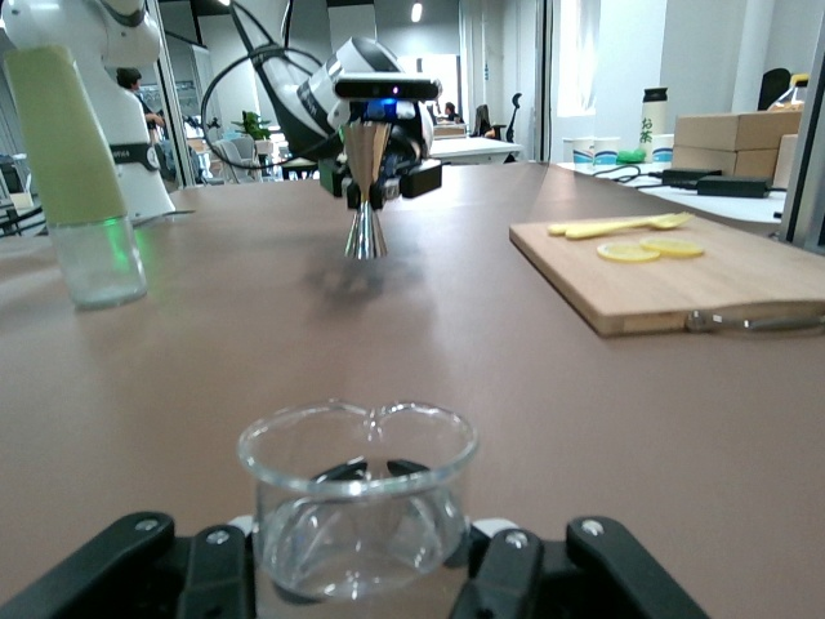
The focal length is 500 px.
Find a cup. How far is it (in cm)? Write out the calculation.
Location: (359, 531)
Opposite edges: (255, 508), (462, 508)
Apparent span = 462 - 255 = 207 px
Physical span ~ 5.0 cm
Distance from the camera = focal length * physical span / apparent span = 500 * 5.0 / 207 = 12.1 cm
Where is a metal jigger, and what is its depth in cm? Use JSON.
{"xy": [365, 138], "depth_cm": 39.8}
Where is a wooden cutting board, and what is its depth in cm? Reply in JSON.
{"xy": [649, 297], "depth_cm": 37.4}
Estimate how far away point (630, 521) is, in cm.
19.4
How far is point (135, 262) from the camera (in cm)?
51.4
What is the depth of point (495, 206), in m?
0.88
